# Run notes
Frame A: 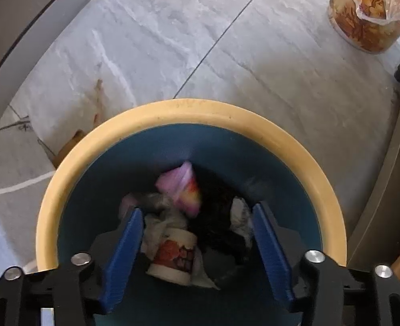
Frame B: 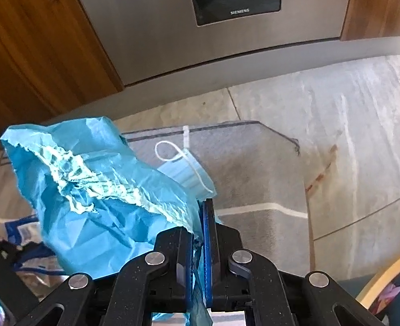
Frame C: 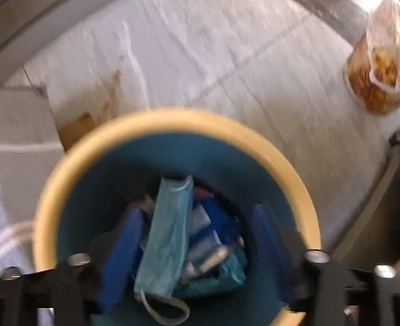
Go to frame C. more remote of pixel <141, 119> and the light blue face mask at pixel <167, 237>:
The light blue face mask at pixel <167, 237>
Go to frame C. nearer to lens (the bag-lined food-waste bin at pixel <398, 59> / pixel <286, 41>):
The bag-lined food-waste bin at pixel <398, 59>
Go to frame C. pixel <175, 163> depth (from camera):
29 centimeters
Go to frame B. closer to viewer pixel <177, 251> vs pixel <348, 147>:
Pixel <177, 251>
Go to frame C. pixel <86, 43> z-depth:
55 centimeters
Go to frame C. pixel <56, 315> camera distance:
5 centimeters
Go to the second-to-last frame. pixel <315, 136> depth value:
54 centimeters
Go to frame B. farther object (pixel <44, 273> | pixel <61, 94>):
Pixel <61, 94>
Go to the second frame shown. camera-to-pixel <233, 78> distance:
62 centimeters
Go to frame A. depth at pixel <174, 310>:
29 centimeters
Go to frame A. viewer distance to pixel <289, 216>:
21 centimeters
